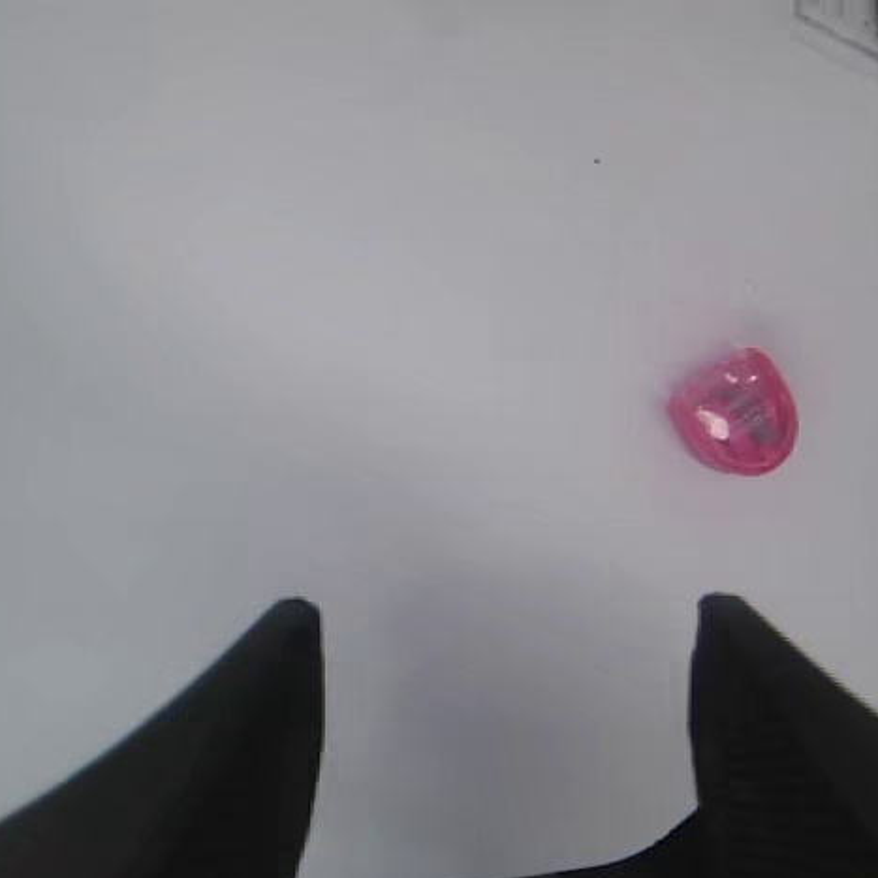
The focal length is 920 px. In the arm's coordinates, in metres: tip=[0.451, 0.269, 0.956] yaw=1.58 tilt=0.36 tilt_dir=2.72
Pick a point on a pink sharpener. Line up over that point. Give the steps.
Pink sharpener: pixel (737, 408)
Spot straight below the gripper: (410, 492)
Gap right in the image ≈ 0.109 m
Gap up in the image ≈ 0.029 m
Image right, in the arm's axes = (cos(yaw), sin(yaw)) = (cos(1.58), sin(1.58)) = (-0.009, 1.000)
Image up, in the arm's axes = (-sin(yaw), cos(yaw)) = (-1.000, -0.009)
Move = gap right * image right + gap up * image up = 0.109 * (-0.009, 1.000) + 0.029 * (-1.000, -0.009) = (-0.030, 0.109) m
Goal = tip + move = (0.451, 0.269) + (-0.030, 0.109) = (0.421, 0.378) m
Length of the move = sqrt((-0.030)^2 + 0.109^2) = 0.113 m
Already lined up (within 0.02 m)? 0.113 >= 0.02, so no
